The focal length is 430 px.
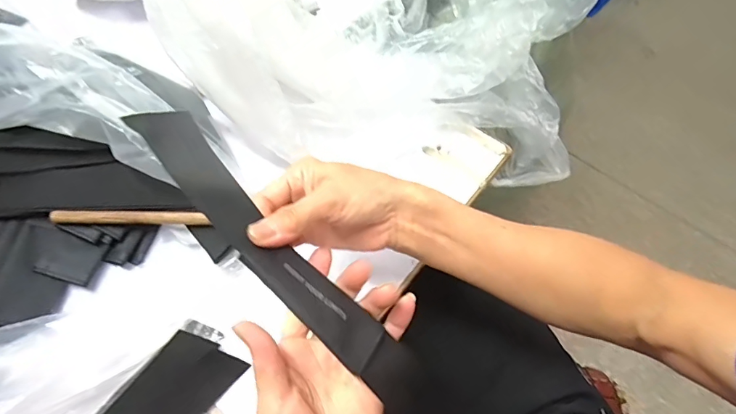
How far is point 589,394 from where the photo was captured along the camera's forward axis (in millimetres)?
443

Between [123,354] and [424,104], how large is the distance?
0.38m

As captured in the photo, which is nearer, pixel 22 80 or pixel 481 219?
pixel 481 219

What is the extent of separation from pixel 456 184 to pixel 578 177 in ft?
3.02

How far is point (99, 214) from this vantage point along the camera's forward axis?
415 mm

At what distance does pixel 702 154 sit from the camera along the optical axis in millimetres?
1530

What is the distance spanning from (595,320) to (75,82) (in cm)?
47.4

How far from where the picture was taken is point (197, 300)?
1.399 ft

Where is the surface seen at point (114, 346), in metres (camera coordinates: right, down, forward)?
(-0.228, 0.126, 0.394)

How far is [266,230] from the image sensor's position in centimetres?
27.8

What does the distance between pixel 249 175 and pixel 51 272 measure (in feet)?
0.66

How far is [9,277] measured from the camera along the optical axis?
401 millimetres

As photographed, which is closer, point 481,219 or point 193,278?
point 481,219

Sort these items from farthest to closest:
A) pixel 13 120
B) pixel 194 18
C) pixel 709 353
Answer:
pixel 13 120, pixel 194 18, pixel 709 353

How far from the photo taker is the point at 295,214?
287mm

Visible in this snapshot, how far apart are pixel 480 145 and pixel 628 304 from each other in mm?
225

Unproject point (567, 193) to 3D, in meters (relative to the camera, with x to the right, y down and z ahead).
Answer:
(0.567, -0.037, 1.220)

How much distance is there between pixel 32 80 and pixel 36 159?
0.282 feet

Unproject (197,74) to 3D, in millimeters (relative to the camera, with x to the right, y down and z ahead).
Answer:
(-152, -119, 386)

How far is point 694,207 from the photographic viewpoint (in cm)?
126.2

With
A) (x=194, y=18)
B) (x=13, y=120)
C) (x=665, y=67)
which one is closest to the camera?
(x=194, y=18)

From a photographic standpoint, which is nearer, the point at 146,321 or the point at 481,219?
the point at 481,219

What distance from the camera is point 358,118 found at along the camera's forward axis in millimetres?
432
